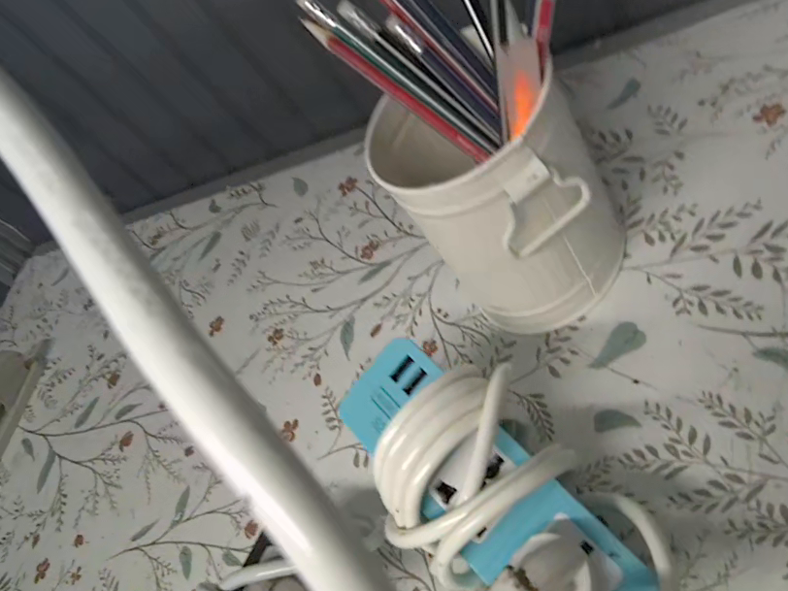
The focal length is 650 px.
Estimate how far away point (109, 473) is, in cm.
50.0
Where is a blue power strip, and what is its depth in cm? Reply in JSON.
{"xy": [404, 370], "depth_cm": 30.3}
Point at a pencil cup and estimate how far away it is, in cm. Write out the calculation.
Pixel: (520, 224)
Opposite edges: (424, 232), (592, 161)
Size in the image = √((592 − 424)² + (232 − 161)²) = 182 px
True size ≈ 8.2 cm
Distance from the camera = focal length × true size ÷ size in the image = 650 × 8.2 ÷ 182 = 29.3 cm
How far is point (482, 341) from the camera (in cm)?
37.3
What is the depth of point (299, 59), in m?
0.52
